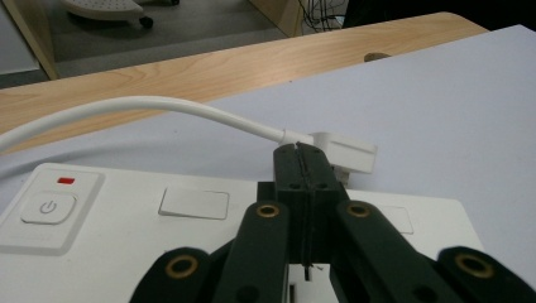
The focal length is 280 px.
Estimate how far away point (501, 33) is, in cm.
36.5
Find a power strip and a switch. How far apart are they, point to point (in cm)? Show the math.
Power strip: pixel (94, 220), depth ≈ 11.4 cm
Switch: pixel (47, 210), depth ≈ 11.2 cm
Gap across the image ≈ 1.9 cm
Depth gap = 11.4 - 11.2 = 0.2 cm
Distance = √(gap across the image² + depth gap²) = √(1.9² + 0.2²) = 1.9 cm
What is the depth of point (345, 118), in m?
0.215
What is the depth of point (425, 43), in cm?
36.5
